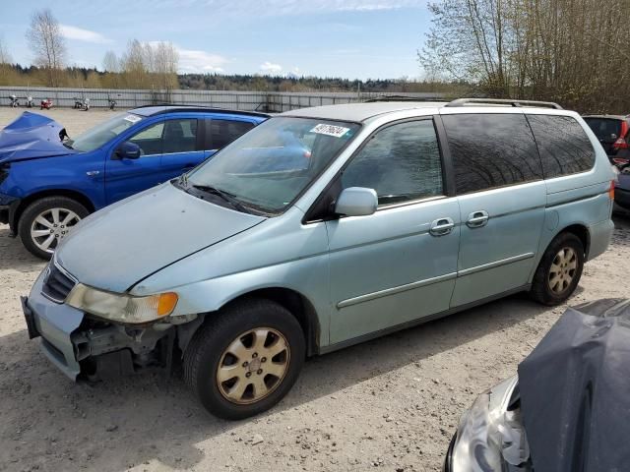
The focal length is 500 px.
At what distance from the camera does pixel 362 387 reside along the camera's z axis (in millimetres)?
3268

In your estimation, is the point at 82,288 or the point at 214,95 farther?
the point at 214,95

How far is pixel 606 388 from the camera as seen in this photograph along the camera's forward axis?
1517mm

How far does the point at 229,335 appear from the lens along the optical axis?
2678mm

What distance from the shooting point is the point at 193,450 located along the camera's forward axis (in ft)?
8.74

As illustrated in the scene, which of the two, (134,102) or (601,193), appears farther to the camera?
(134,102)

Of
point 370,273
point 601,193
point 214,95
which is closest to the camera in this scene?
point 370,273

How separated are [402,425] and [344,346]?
590mm

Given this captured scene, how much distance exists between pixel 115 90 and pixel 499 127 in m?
53.5

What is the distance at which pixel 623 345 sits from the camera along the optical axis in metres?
1.64

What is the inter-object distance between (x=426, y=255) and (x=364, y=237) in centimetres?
55

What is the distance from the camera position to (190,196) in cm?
340

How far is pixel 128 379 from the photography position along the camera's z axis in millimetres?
3316

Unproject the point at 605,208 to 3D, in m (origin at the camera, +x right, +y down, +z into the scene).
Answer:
(2.70, -0.25, 4.61)

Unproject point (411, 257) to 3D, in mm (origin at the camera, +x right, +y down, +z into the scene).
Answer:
(641, 140, 3279)

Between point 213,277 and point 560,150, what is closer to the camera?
point 213,277

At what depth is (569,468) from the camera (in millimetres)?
1391

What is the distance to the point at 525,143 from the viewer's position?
13.4 feet

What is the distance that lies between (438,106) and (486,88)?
14122mm

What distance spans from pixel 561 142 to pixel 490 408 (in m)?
3.18

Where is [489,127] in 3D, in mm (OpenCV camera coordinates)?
(1371, -853, 3891)

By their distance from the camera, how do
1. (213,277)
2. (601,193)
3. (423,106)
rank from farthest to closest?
(601,193) > (423,106) > (213,277)

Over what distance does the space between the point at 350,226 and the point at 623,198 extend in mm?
6355
